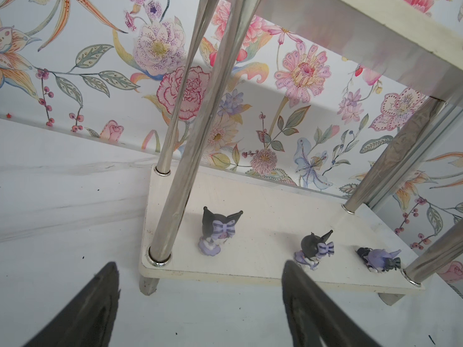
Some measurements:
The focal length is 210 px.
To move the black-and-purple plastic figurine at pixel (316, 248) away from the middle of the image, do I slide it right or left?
right

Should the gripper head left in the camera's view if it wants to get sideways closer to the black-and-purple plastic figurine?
no

